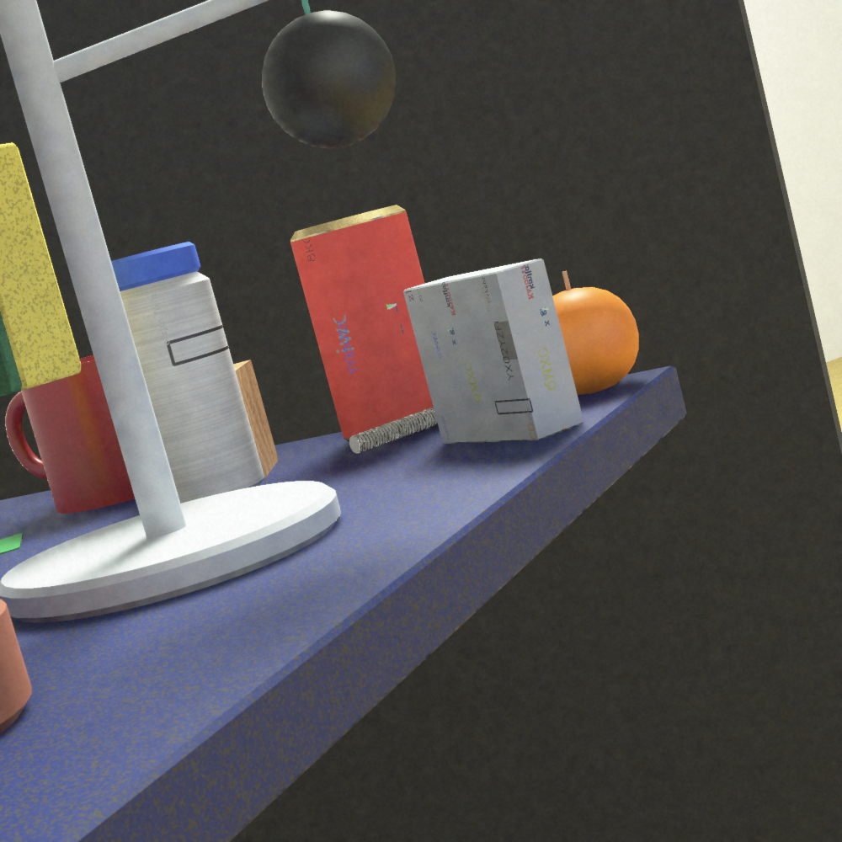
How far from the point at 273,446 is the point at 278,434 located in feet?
1.61

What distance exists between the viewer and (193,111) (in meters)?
1.31

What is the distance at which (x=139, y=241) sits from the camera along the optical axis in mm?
1364

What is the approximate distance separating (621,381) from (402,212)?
150 mm

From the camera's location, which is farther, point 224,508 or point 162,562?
point 224,508

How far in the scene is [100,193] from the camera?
1368mm

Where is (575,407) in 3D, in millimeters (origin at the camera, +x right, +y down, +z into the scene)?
(72, -6, 712)

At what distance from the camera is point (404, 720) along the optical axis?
1367 mm

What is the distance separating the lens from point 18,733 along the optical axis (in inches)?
17.05

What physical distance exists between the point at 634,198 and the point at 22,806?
2.931 ft

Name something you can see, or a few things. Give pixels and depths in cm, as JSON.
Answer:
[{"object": "bolt", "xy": [393, 430], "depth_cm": 79.8}, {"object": "ball", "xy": [328, 79], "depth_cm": 61.7}]

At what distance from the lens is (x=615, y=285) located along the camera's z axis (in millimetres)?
1200

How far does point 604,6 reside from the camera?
3.791 ft

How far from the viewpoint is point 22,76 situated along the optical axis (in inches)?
23.58

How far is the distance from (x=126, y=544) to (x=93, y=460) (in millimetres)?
247

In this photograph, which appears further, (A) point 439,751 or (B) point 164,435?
(A) point 439,751

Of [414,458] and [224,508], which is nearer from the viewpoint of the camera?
[224,508]

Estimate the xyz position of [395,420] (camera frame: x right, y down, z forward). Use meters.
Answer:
(-0.014, 0.000, 0.807)
